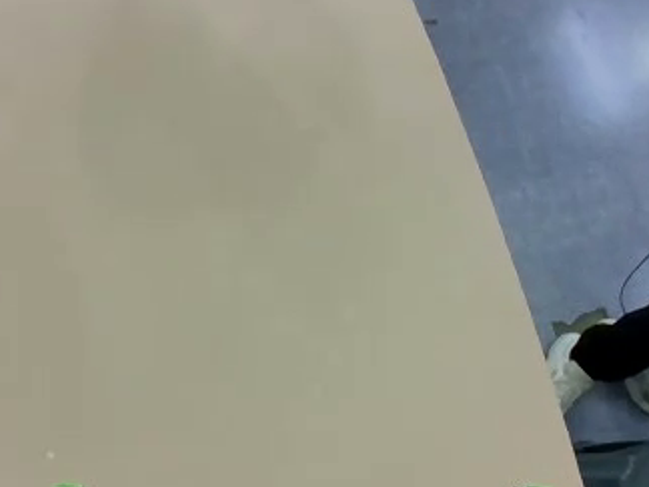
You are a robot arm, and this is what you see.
* **estimated depth of the point at (219, 195):** 690 mm
* **estimated depth of the point at (151, 85):** 713 mm
* **estimated depth of the point at (617, 425):** 1795 mm
* **estimated depth of the point at (389, 337):** 688 mm
* **estimated depth of the point at (489, 317):** 732 mm
* **estimated depth of the point at (19, 81):** 672 mm
* **Distance (the point at (527, 89), the point at (389, 337)):** 1637 mm
* **distance from camera to the point at (527, 89):** 2121 mm
